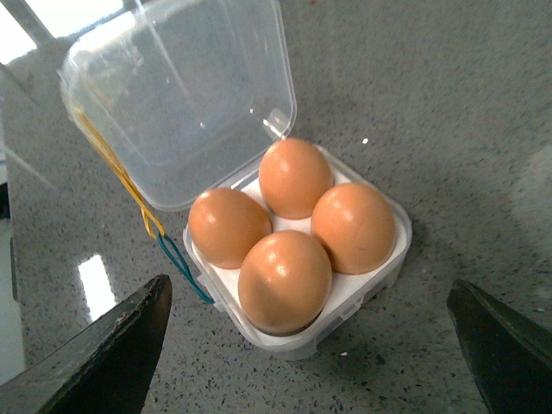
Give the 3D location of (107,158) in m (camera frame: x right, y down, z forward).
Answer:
(-0.076, -0.024, 0.154)

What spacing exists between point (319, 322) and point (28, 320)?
21.6 cm

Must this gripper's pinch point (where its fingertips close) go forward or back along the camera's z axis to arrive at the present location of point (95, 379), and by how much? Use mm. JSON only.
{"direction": "back", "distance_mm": 34}

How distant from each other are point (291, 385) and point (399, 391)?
0.055m

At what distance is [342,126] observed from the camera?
0.936 feet

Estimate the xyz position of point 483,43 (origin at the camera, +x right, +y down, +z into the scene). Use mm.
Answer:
(184, -150, 303)

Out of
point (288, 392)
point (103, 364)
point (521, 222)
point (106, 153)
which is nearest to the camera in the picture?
point (103, 364)

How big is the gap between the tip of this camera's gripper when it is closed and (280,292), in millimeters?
48

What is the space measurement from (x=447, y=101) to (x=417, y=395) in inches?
8.59

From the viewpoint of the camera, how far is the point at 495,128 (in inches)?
9.61

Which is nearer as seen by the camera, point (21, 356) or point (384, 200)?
point (384, 200)

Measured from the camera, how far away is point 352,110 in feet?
0.963

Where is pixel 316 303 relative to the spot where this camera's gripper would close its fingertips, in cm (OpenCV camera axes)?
(0.9, 1.8, 5.0)

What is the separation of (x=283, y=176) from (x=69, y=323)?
0.590 ft

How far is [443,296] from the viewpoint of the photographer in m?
0.187

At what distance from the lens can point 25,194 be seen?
331 mm

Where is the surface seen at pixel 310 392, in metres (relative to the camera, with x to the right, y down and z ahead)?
(0.018, 0.093, 0.176)

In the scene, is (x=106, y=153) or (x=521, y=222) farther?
(x=521, y=222)

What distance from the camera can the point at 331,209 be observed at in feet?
0.539

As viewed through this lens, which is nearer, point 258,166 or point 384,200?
point 384,200

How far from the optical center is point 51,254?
275mm

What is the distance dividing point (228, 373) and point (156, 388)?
0.044 meters

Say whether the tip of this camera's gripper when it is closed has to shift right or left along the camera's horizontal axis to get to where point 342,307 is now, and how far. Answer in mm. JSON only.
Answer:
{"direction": "right", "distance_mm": 23}

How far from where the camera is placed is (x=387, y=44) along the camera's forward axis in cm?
33.9

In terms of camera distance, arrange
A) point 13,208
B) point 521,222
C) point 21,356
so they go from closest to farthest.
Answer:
point 521,222, point 21,356, point 13,208

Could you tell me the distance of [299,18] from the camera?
0.417m

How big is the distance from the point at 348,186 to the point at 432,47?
0.232 meters
